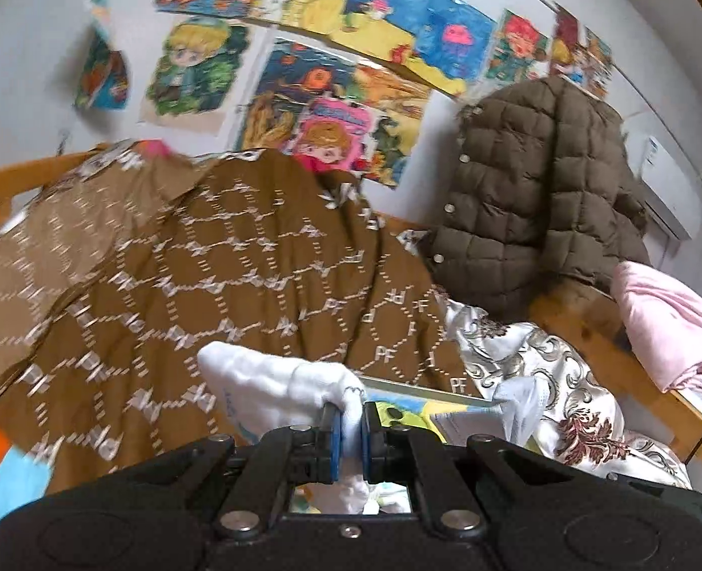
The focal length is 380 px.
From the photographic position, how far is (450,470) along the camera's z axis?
7.3 cm

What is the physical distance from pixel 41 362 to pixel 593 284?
875mm

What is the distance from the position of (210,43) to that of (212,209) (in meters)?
0.671

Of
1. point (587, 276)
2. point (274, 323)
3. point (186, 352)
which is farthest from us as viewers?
point (587, 276)

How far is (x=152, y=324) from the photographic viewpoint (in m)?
0.374

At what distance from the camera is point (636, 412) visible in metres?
0.481

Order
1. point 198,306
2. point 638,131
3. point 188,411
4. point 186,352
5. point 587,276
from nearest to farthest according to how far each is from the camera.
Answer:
point 188,411 → point 186,352 → point 198,306 → point 587,276 → point 638,131

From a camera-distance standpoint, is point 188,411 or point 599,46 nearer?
point 188,411

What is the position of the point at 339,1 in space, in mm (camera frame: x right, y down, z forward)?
(-34, -887, 924)

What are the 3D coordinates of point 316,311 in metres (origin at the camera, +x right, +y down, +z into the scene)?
(-0.055, 0.041, 0.594)

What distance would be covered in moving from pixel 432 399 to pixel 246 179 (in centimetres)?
53.8

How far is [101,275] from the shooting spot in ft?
1.300

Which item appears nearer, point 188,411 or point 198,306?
point 188,411

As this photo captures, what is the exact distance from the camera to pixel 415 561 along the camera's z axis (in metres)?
0.047

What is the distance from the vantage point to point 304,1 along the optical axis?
0.901 m

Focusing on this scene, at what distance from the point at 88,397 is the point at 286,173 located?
24.44 inches

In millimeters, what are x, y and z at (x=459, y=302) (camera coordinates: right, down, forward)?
(265, 39, 899)

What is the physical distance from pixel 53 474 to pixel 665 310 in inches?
33.30

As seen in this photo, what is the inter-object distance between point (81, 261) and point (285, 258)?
0.322m

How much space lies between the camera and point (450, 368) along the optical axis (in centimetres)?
60.5

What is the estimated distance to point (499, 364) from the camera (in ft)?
2.241

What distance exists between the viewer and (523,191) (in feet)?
2.628
